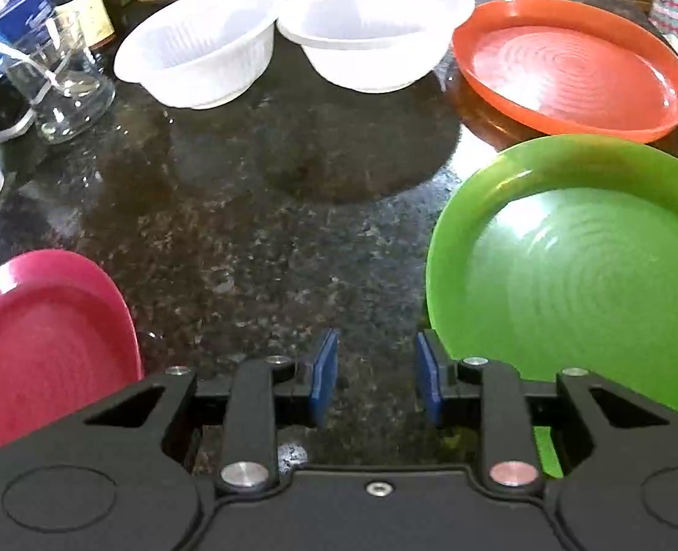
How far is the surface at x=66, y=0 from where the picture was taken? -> 292 millimetres
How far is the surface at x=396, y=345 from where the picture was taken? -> 186 millimetres
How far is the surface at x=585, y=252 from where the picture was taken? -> 187 millimetres
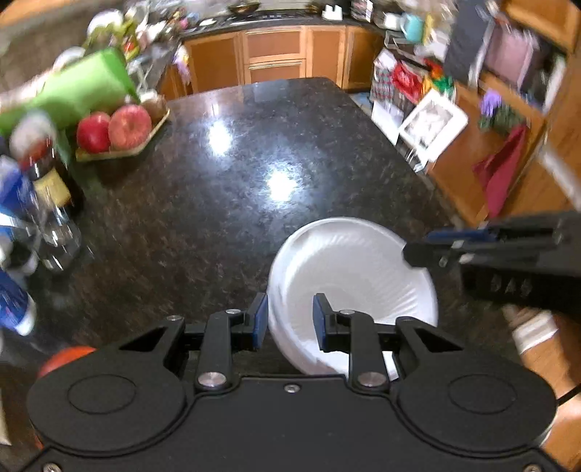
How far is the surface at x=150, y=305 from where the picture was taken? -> 239 millimetres
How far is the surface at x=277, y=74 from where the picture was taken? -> 2167 millimetres
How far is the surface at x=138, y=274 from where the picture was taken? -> 259 millimetres
